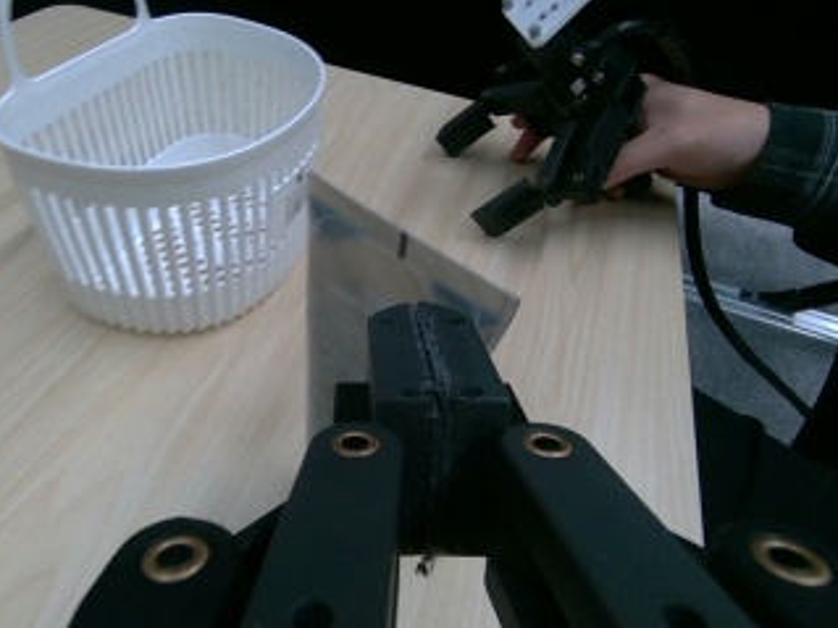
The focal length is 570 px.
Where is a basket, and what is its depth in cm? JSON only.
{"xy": [158, 137], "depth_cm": 33.6}
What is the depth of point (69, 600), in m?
0.199
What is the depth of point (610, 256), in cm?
36.8
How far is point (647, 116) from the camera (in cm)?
35.5
